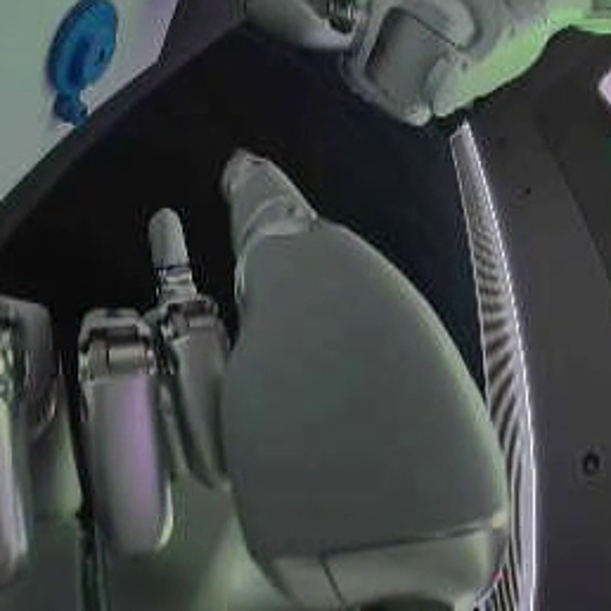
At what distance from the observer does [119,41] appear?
20.1cm

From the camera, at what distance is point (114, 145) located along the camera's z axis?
0.318 meters

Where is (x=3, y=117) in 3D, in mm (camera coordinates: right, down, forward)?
(-175, -88, 119)

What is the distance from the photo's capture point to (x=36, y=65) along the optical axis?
12.4 centimetres

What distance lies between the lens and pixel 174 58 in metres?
0.376

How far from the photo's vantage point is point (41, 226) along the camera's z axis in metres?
0.239

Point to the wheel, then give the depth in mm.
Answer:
(84,43), 142 mm

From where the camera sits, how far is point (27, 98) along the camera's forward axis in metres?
0.132

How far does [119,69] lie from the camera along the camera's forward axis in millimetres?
234

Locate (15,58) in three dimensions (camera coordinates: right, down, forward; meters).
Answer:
(-0.152, -0.107, 0.103)

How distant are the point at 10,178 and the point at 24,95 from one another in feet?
0.191

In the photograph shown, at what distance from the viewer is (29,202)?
225mm
